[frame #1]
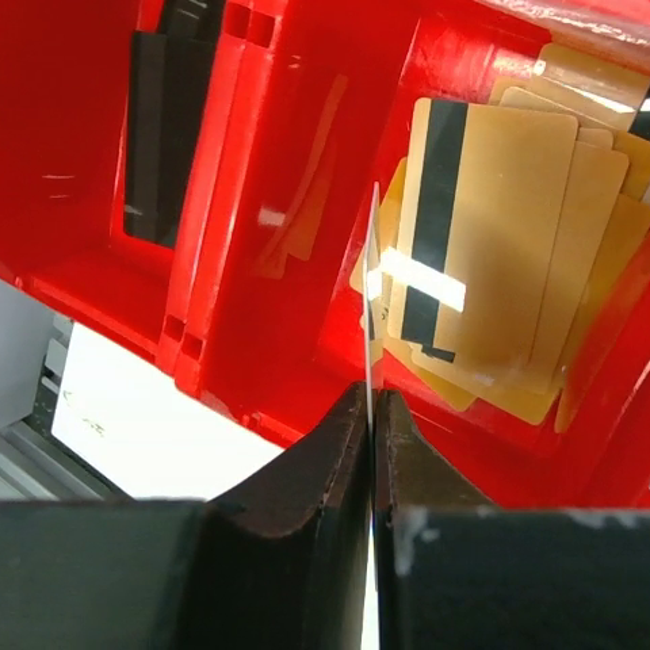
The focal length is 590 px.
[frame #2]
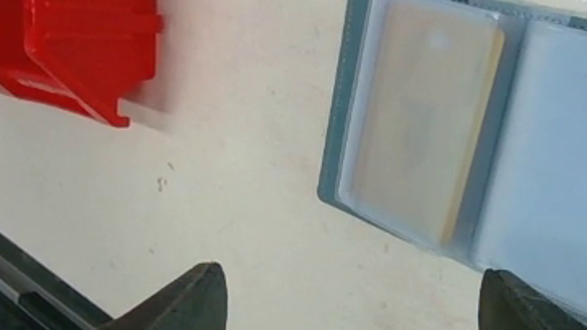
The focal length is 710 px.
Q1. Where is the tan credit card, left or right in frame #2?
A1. right

